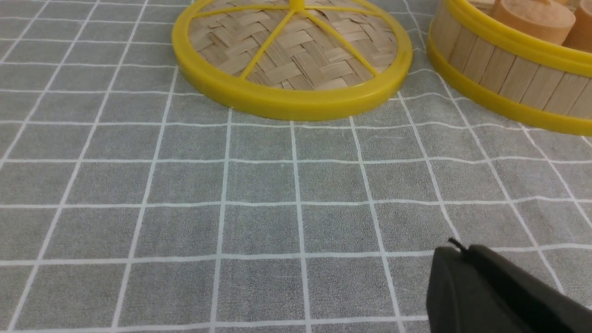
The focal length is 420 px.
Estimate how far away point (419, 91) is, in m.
0.352
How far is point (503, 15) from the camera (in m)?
0.337
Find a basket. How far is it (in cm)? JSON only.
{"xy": [523, 75], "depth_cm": 31.3}
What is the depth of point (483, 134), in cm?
31.9
